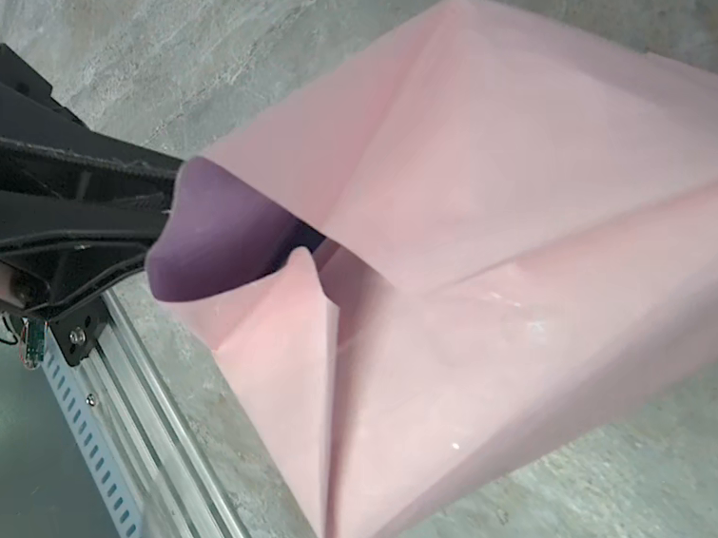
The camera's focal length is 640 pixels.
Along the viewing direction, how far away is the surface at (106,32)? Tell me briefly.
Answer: Depth: 43.8 cm.
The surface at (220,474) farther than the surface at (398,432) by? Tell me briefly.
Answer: Estimated 23.8 cm.
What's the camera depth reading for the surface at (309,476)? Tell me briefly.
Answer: 19.5 cm from the camera.
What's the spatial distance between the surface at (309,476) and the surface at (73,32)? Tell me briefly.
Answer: Roughly 40.5 cm.
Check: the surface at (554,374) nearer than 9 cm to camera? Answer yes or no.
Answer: No
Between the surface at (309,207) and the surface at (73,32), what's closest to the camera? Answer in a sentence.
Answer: The surface at (309,207) is nearer the lens.
